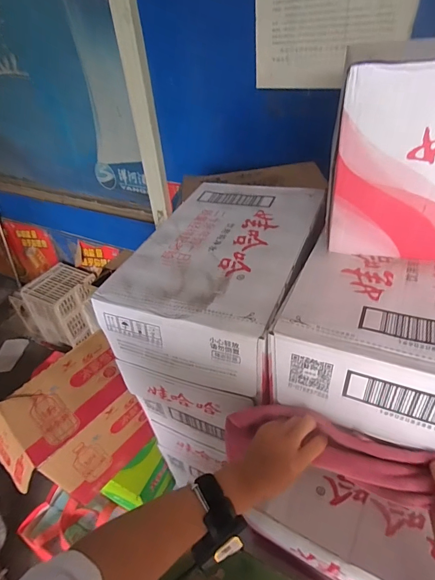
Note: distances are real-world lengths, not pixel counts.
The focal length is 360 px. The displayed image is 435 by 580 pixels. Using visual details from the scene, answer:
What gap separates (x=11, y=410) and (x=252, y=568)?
0.522 meters

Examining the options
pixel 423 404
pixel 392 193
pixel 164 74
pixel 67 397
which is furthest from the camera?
pixel 164 74

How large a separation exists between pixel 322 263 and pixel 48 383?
60.6 cm

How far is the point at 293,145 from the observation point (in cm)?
105.0

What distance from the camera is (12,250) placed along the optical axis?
2211mm

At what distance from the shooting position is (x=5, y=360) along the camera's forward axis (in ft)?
6.449

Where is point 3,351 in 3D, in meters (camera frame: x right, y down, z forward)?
(-1.199, 0.341, 2.013)

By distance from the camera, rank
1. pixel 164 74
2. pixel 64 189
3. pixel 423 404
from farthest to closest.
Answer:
1. pixel 64 189
2. pixel 164 74
3. pixel 423 404

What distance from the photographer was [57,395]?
2.396 feet

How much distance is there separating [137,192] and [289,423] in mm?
1413

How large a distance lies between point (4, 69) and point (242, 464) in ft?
6.132

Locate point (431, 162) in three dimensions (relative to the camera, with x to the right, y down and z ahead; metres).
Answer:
(0.241, -0.143, 0.404)

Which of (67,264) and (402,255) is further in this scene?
(67,264)

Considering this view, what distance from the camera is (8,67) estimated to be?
154.7 cm

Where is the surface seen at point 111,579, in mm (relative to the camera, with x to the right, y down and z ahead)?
(-98, 268, 334)

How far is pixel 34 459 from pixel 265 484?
1.512 ft

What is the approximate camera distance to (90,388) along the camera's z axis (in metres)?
0.732

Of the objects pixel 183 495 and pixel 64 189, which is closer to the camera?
pixel 183 495

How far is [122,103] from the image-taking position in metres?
1.445

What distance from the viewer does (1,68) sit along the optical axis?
1.544m

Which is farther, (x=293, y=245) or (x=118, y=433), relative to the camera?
(x=118, y=433)

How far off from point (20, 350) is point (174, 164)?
56.64 inches

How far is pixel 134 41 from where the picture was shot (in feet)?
3.507
